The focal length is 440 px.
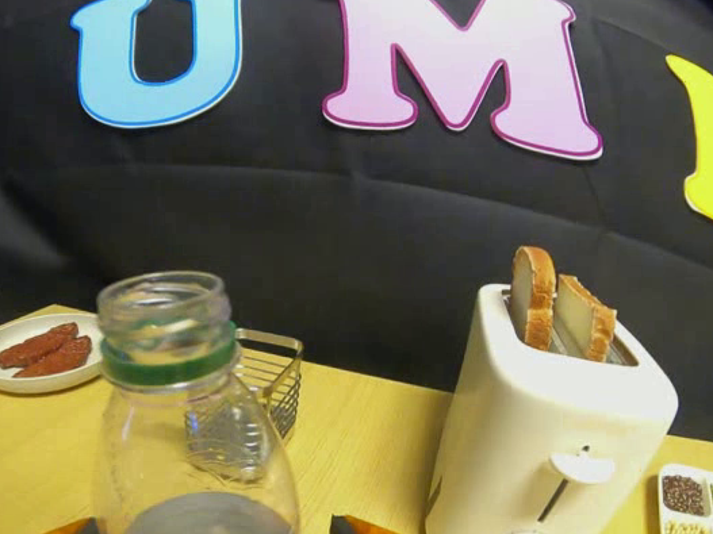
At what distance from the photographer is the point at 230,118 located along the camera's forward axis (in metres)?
0.541

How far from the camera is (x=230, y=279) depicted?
1.923 ft

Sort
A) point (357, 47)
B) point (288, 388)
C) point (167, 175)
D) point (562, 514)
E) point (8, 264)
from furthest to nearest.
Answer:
point (8, 264)
point (167, 175)
point (357, 47)
point (288, 388)
point (562, 514)

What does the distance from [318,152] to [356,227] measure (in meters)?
0.116

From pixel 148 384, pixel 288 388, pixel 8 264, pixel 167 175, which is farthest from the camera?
pixel 8 264

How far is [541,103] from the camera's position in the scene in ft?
1.560

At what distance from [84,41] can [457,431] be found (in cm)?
79.3

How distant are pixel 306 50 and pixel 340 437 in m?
0.514

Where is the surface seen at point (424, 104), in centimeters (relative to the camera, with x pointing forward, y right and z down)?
(50.1, 9.4, -22.4)

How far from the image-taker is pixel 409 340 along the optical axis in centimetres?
55.4

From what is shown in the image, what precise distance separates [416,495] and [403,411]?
5.41 inches

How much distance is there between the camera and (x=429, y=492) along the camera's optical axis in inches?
11.88

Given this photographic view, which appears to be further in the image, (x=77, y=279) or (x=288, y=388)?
(x=77, y=279)

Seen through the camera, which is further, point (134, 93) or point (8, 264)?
point (8, 264)

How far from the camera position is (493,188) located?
506 mm

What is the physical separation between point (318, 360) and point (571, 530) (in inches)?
17.02

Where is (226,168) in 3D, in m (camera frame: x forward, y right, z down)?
(0.554, -0.160, -0.153)

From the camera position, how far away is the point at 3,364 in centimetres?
38.5

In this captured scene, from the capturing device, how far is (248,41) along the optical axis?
0.517m

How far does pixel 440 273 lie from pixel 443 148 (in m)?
0.171

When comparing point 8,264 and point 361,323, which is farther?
point 8,264

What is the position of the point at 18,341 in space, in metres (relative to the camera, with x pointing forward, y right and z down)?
(0.453, -0.441, 0.098)

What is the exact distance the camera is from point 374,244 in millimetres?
542
